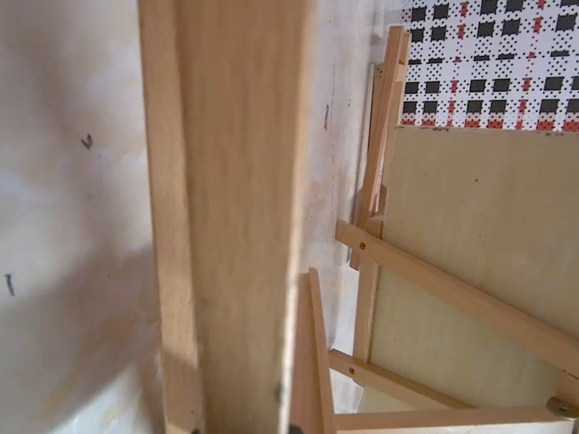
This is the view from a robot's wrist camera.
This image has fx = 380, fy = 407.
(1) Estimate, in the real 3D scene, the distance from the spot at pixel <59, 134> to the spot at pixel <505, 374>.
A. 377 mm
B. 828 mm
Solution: A. 377 mm
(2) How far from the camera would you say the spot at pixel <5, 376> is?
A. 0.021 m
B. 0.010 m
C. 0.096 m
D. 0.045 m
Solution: C. 0.096 m
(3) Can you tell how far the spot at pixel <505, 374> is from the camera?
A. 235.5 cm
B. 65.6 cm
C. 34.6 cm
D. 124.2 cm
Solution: C. 34.6 cm
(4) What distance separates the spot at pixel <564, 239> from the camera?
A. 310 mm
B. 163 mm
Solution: A. 310 mm
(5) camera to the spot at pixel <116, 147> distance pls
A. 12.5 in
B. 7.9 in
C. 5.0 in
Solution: C. 5.0 in
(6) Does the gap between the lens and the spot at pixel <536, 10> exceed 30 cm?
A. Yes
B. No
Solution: A. Yes
